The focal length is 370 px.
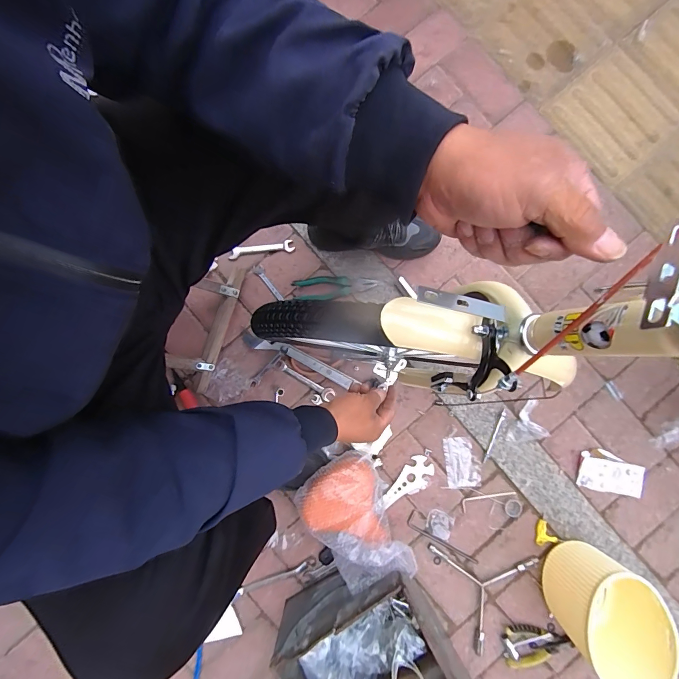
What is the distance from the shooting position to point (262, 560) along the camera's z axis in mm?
812

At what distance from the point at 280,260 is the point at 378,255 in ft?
0.730

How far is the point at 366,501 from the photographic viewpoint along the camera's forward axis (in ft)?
2.383

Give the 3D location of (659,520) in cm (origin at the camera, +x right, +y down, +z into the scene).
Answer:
(68.2, 38.4, 77.7)

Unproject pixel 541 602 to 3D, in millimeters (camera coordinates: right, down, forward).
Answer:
(432, 561, 783)

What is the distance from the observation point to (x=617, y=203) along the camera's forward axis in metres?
0.787

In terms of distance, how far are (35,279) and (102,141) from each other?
9.2 cm

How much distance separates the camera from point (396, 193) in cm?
26.3

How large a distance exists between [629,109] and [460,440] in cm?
80.7

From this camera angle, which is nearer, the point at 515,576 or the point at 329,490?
the point at 329,490

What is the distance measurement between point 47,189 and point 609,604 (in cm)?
101.0

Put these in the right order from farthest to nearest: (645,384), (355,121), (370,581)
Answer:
1. (645,384)
2. (370,581)
3. (355,121)

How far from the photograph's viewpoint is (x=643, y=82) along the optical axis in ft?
2.563

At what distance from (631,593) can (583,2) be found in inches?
48.62

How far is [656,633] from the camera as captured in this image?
2.066ft

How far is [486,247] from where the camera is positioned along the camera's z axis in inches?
10.10

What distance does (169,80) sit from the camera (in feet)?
0.851

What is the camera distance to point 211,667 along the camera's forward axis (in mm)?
808

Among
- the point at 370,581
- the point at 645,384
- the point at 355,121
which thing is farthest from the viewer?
the point at 645,384

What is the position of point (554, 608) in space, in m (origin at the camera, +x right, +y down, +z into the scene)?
(0.437, 0.546, 0.745)

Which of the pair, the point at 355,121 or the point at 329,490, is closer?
the point at 355,121

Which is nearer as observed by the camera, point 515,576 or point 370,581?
point 370,581

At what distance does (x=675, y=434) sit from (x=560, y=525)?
0.966 feet
